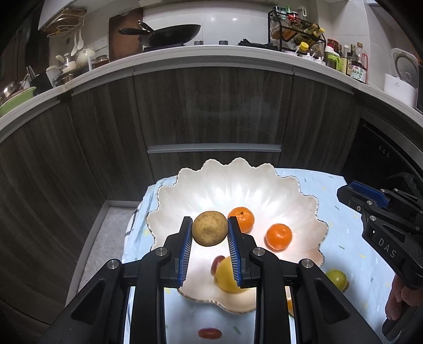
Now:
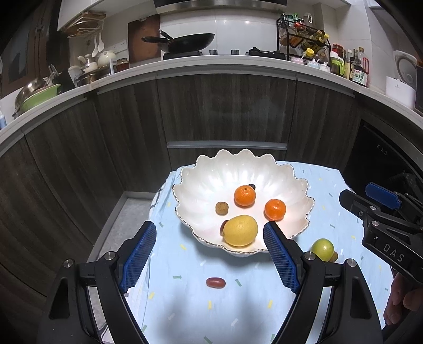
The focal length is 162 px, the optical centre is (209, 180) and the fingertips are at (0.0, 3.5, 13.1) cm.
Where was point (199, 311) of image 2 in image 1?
out of view
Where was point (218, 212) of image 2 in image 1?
[208, 241]
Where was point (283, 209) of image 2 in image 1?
[289, 237]
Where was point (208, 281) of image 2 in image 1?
[201, 333]
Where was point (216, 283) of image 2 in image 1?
[210, 334]
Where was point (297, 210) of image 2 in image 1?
[306, 237]
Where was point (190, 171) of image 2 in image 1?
[170, 191]
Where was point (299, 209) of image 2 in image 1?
[308, 235]
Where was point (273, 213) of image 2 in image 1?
[277, 242]
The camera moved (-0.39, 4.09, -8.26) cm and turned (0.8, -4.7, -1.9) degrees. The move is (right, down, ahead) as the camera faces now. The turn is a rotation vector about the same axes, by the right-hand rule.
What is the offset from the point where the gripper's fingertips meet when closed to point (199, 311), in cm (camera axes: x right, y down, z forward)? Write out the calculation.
Match in image 1: out of view, so can't triangulate
Estimated depth: about 18.8 cm
Right of the camera: about -1.5 cm
Down from the camera: about 19.9 cm
From the fingertips = (right, down, depth) - fingertips = (-1.5, 19.9, 18.8) - (0.0, 3.5, 13.1) = (-1.5, 16.4, 5.7) cm
Is that point where the fingertips would close? no
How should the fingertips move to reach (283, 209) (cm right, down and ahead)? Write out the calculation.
Match in image 1: (289, 237)
Lens distortion: too large to triangulate
Estimated depth: about 30.0 cm
Right of the camera: about 15.0 cm
Down from the camera: about 5.8 cm
From the fingertips = (right, down, depth) - fingertips = (15.0, 5.8, 30.0) - (0.0, 3.5, 13.1) = (15.0, 2.3, 16.9) cm
Is that point where the fingertips would close? no
